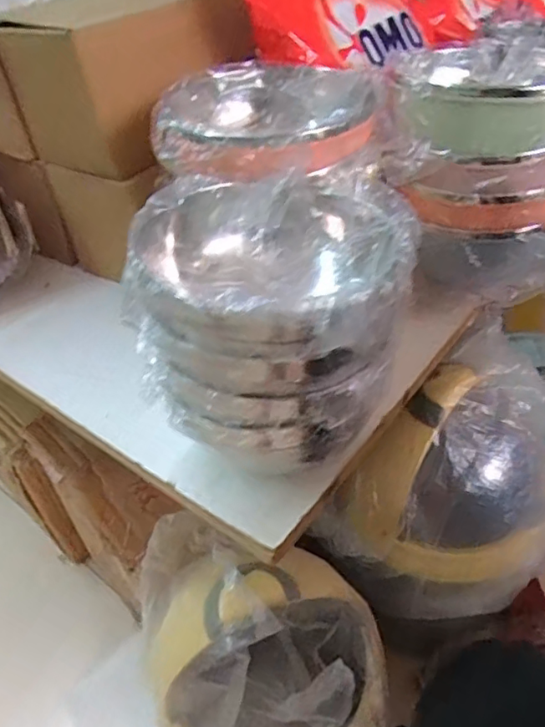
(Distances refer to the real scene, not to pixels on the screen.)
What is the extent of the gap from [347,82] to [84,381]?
1.392 feet

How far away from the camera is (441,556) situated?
55.1 cm

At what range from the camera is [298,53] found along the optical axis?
48.7 cm

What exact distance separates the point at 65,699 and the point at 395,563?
0.52 metres

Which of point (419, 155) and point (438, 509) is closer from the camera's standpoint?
point (419, 155)

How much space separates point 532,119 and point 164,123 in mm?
260

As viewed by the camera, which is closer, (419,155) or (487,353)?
(419,155)

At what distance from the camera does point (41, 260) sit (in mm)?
652

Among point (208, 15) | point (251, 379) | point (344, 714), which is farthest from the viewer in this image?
point (208, 15)

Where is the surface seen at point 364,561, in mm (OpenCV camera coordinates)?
(96, 208, 569)

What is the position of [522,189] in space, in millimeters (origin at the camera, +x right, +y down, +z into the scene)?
(192, -133, 415)

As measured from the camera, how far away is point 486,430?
1.713ft

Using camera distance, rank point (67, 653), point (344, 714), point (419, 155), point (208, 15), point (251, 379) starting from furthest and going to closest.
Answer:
point (67, 653)
point (208, 15)
point (344, 714)
point (419, 155)
point (251, 379)

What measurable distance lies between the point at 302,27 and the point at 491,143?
205 millimetres

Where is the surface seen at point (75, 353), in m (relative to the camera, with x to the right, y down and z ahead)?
(-0.226, -0.012, 0.623)

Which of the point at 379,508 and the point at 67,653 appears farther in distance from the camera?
the point at 67,653

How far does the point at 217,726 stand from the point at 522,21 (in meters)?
0.73

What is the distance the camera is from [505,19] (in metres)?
0.57

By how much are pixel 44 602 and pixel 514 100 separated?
0.93 meters

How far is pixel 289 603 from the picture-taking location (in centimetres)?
44.7

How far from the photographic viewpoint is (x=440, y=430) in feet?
1.70

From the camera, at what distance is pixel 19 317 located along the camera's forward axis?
59.9 centimetres

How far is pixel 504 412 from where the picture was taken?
533 mm
